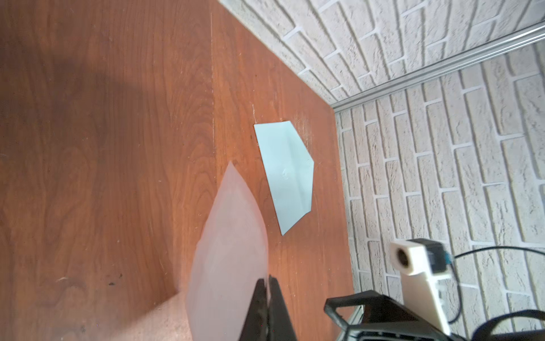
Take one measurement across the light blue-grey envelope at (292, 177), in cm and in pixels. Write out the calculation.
Real size ~ 21.8 cm
Edge pixels: (278, 122), (302, 216)
Apparent size = sqrt((302 - 278)**2 + (216 - 122)**2) = 97 px
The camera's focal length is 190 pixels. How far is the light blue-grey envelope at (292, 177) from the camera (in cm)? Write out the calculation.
Distance from the camera = focal length * real size / apparent size = 190 * 21.8 / 97 = 42.7 cm
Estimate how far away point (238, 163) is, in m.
0.33
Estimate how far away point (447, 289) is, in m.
0.58
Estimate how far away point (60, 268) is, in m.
0.16
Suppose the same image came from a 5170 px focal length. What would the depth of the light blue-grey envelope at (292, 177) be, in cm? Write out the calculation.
Distance from the camera = focal length * real size / apparent size = 5170 * 21.8 / 97 = 1161.9 cm
